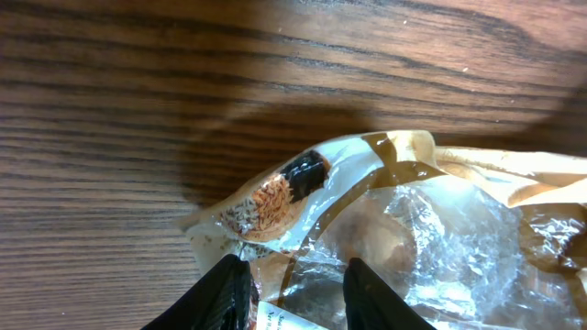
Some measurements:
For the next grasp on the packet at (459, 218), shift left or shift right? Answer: Right.
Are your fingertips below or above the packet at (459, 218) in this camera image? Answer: Below.
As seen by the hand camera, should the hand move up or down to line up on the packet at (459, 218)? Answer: Up.
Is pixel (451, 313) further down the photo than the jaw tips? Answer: Yes.
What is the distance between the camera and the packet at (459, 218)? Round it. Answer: 10 centimeters.
